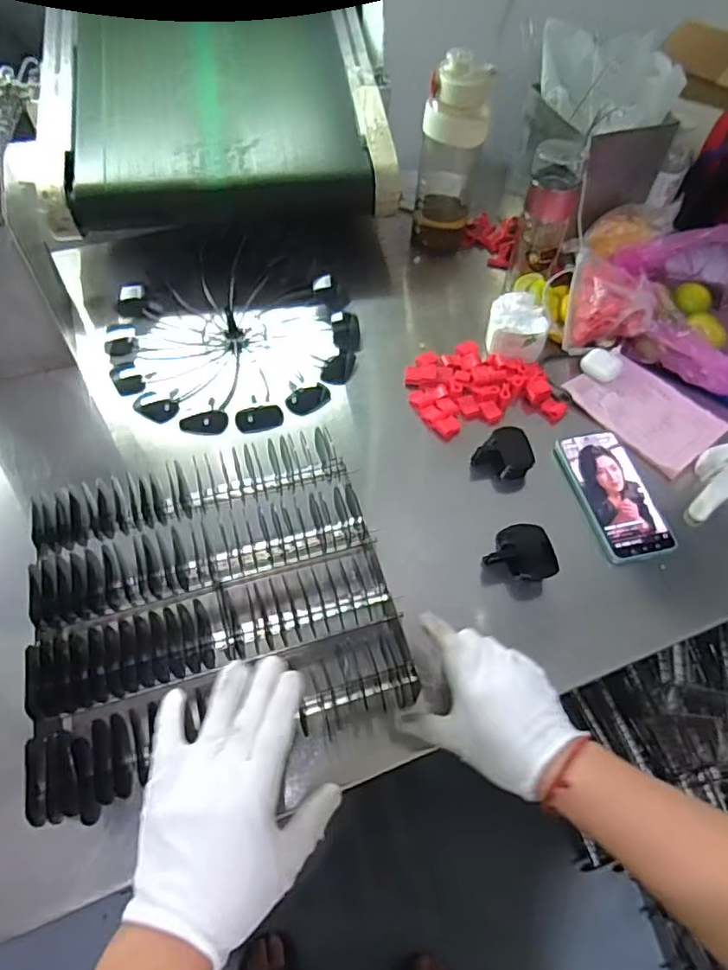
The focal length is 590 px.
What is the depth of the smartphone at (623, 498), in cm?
66.2
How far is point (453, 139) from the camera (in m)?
0.821
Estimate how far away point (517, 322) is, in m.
0.760
